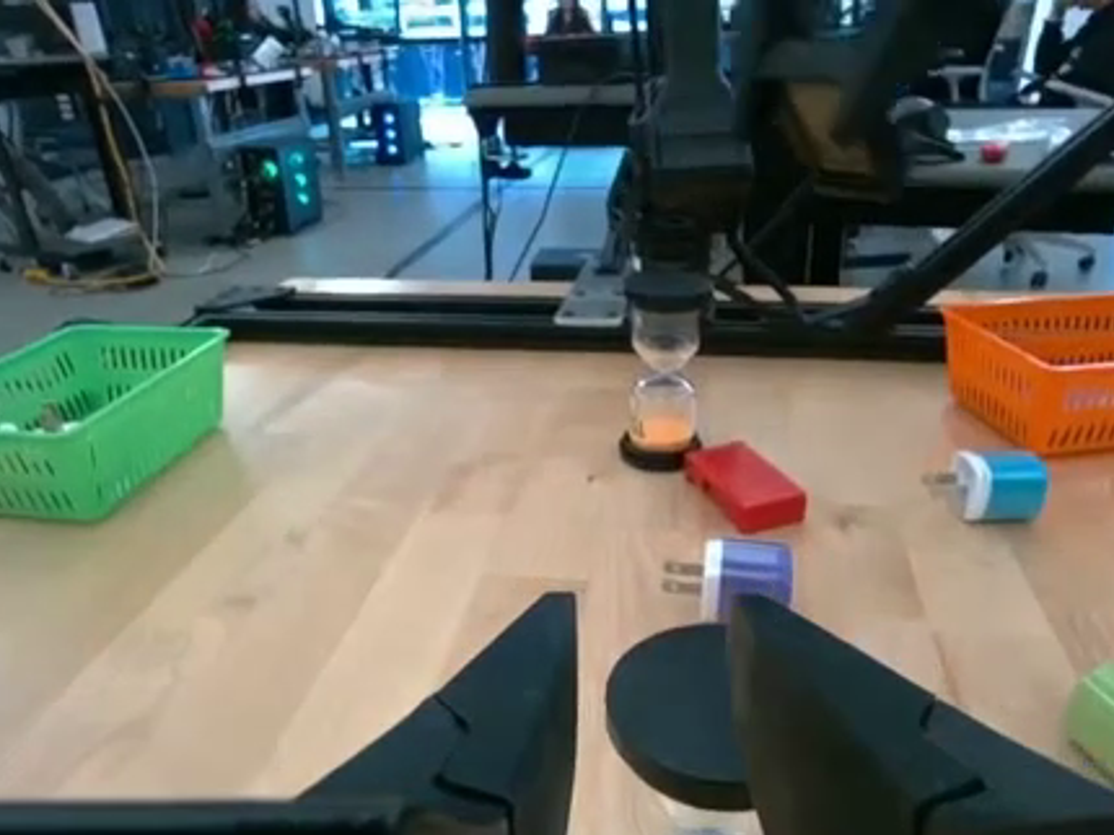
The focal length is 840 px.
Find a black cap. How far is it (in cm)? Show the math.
Location: (659, 289)
Edge pixels: (625, 291), (711, 291)
Apparent size = 711 - 625 = 86 px
Actual size ≈ 4.3 cm
Depth = focal length * actual size / apparent size = 840 * 4.3 / 86 = 42.0 cm
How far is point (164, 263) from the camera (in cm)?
369.2
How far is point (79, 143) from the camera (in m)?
3.722
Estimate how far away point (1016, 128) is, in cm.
98.5
